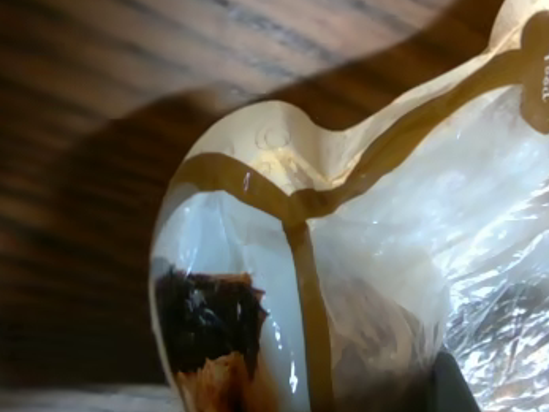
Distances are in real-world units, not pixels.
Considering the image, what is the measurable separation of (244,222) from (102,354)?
3.7 cm

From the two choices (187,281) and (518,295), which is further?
(518,295)

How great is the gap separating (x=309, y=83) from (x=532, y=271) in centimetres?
6.3

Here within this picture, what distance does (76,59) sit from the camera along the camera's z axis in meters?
0.078

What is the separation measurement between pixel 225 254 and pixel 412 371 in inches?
1.28

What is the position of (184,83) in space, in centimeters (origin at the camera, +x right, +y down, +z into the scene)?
(-1.4, -2.0, 8.4)

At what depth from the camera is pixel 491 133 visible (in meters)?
0.093

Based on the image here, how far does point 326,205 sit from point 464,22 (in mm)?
46

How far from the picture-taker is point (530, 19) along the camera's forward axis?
0.306 ft

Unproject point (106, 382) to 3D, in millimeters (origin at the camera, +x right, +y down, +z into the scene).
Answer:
(-30, 32, 95)

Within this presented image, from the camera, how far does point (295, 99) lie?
0.295ft

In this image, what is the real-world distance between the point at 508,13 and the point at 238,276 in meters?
0.070

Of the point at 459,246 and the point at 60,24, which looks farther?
the point at 459,246

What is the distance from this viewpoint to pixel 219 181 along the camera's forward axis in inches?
3.19

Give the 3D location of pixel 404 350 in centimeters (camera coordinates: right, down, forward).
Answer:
(2.0, 2.2, 7.6)

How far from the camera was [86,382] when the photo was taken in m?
0.094

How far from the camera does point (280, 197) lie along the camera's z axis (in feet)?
0.268

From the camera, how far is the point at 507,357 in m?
0.107

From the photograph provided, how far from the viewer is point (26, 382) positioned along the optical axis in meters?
0.090

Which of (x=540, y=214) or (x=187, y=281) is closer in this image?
(x=187, y=281)
